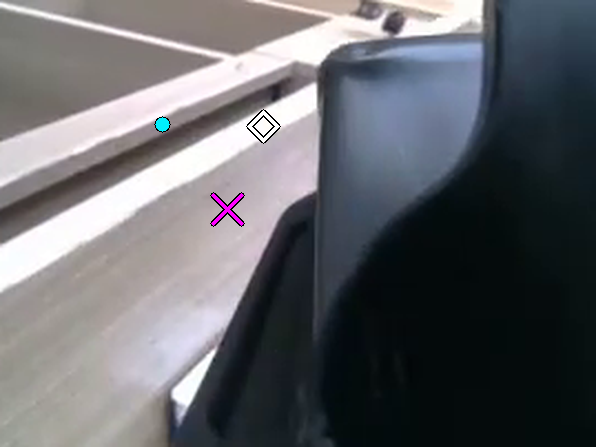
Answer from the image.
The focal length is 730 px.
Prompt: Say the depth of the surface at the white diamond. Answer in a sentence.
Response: The surface at the white diamond appears at a camera distance of 528 mm.

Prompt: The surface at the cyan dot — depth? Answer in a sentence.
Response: The z-distance from the camera to the surface at the cyan dot is 583 mm.

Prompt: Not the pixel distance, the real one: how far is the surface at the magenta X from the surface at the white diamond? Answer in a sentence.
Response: In the real scene, the surface at the magenta X and the surface at the white diamond are separated by 70 mm, point to point.

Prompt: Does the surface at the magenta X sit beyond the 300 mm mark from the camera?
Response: yes

